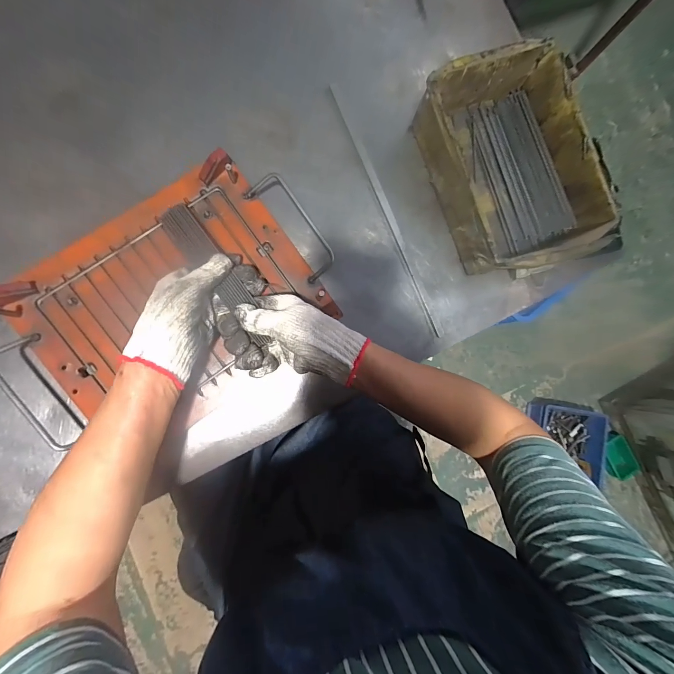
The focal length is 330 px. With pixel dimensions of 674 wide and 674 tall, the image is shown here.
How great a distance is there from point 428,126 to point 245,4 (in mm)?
279

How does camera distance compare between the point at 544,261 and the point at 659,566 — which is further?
the point at 544,261

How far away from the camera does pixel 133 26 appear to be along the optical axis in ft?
1.309

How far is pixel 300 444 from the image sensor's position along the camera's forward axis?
53.4 cm

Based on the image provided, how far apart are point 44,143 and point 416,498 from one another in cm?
61.0

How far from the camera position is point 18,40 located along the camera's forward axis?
37.2cm

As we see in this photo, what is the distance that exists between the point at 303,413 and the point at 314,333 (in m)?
0.144

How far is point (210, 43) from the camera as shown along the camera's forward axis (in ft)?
1.371

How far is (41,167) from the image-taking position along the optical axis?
1.250ft

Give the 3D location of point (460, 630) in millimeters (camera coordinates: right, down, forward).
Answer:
(80, 189, 209)

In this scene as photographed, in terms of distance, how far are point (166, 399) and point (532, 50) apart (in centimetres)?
57.1

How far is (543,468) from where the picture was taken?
10.90 inches

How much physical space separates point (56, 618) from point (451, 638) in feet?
0.876

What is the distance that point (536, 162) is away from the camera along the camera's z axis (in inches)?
17.33

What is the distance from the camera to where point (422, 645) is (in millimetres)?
209

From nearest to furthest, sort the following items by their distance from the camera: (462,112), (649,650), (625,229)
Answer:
(649,650) < (462,112) < (625,229)

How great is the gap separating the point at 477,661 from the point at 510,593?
48 millimetres

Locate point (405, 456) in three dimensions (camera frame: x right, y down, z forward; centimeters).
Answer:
(10.4, 18.2, 49.7)

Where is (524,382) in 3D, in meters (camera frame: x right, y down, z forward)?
(0.683, 0.166, 1.186)

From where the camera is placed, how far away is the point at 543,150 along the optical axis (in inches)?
17.24

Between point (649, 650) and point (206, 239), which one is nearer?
point (649, 650)

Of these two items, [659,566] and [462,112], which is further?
[462,112]

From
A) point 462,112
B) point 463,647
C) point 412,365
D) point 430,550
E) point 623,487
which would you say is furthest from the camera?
point 623,487
